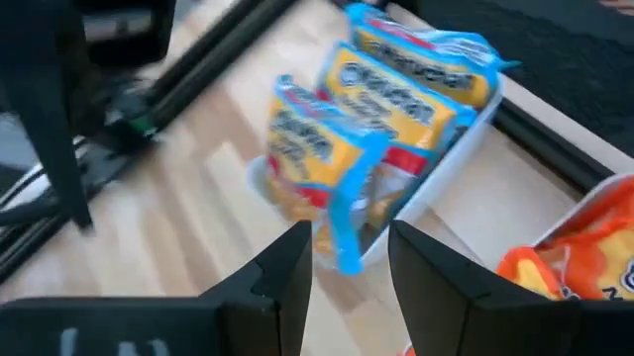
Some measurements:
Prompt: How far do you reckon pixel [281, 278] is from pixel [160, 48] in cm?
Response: 16.5 centimeters.

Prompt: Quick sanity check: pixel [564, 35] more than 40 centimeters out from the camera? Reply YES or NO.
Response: YES.

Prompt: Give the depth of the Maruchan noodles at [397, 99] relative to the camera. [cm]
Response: 24.3 centimeters.

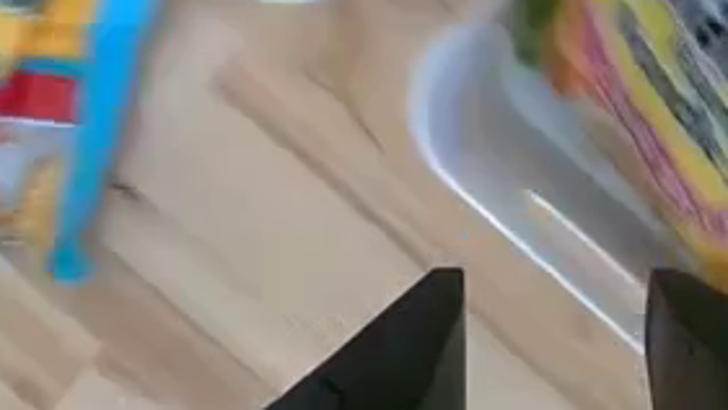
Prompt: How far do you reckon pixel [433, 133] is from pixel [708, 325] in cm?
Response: 19.9 centimeters.

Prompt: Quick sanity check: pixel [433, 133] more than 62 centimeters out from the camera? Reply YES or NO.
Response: NO.

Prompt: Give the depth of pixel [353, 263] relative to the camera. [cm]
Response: 30.0 centimeters.

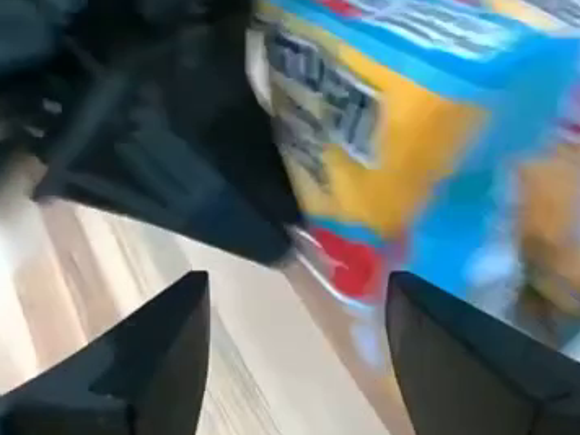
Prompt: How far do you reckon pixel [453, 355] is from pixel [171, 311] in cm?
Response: 4.3 centimeters.

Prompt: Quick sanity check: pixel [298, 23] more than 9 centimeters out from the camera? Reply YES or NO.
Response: YES.

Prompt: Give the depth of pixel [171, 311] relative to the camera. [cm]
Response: 8.3 centimeters.

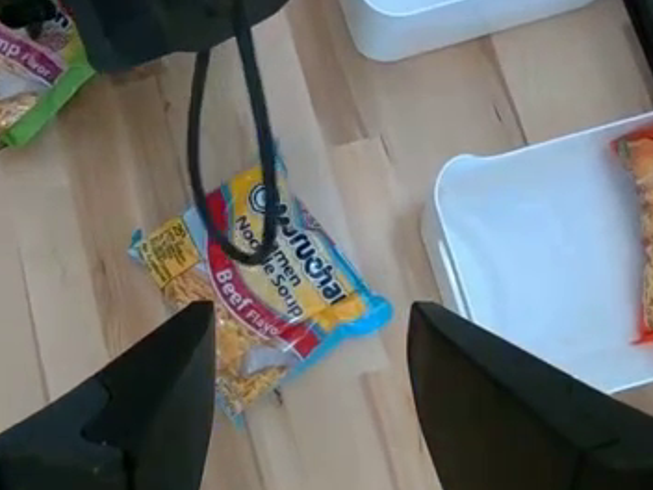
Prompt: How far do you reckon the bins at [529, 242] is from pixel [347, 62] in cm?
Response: 17.1 centimeters.

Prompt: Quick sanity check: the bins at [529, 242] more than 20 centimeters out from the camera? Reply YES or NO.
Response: YES.

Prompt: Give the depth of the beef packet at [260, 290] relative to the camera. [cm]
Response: 35.8 centimeters.

